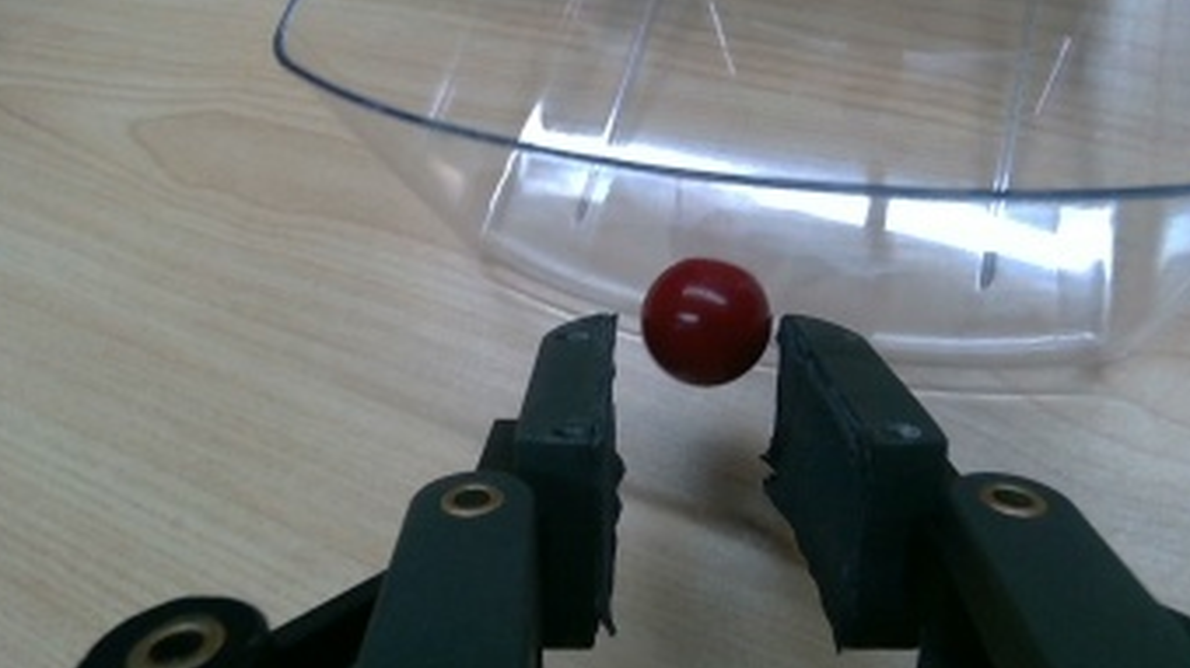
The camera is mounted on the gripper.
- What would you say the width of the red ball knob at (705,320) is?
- Just about 1.5 cm.
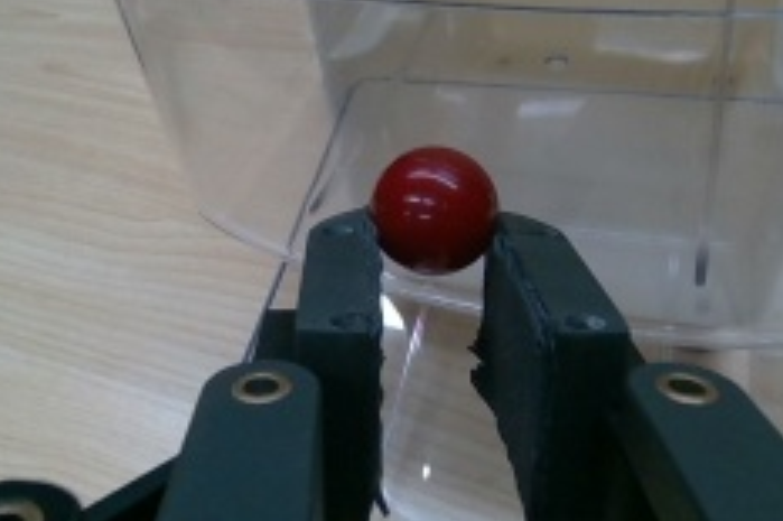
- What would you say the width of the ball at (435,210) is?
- Just about 1.9 cm.
